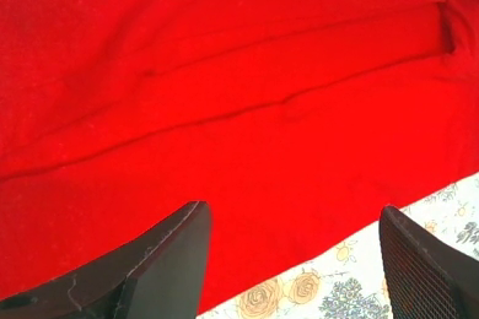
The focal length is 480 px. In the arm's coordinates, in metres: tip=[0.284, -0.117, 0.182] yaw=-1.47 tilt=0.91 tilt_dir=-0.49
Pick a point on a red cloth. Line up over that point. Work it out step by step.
Red cloth: at (297, 63)
Where the gripper would land: (130, 151)
Gap right in the picture ~ 0.117 m
Gap up in the picture ~ 0.053 m
Picture right, in the arm's axes = (cos(yaw), sin(yaw)) = (cos(-1.47), sin(-1.47)) = (0.101, -0.995)
Picture up, in the arm's axes = (-sin(yaw), cos(yaw)) = (0.995, 0.101)
Move = gap right * picture right + gap up * picture up = 0.117 * (0.101, -0.995) + 0.053 * (0.995, 0.101) = (0.065, -0.111) m
Goal = tip + move = (0.284, -0.117) + (0.065, -0.111) = (0.349, -0.228) m
Distance to move = sqrt(0.065**2 + (-0.111)**2) = 0.129 m
Lined up already (within 0.02 m)? 0.129 >= 0.02, so no
